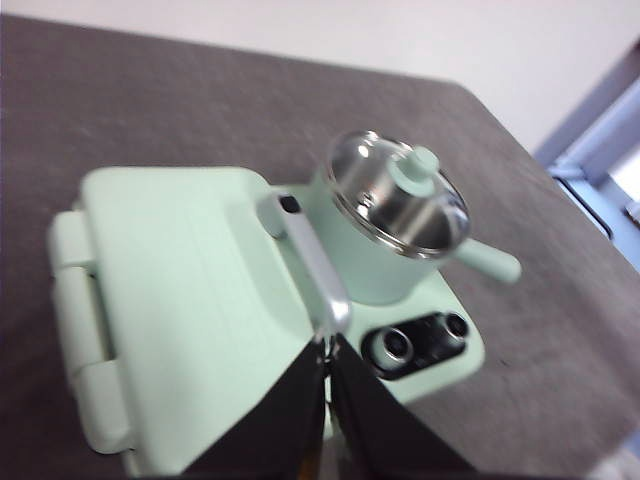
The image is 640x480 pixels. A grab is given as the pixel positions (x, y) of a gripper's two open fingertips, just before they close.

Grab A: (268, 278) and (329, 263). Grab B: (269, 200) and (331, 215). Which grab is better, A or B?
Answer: A

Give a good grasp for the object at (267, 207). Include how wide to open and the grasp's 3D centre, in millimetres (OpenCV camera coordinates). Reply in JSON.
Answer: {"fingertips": [[273, 283], [361, 319]], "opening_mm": 77, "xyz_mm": [-7, 49, 361]}

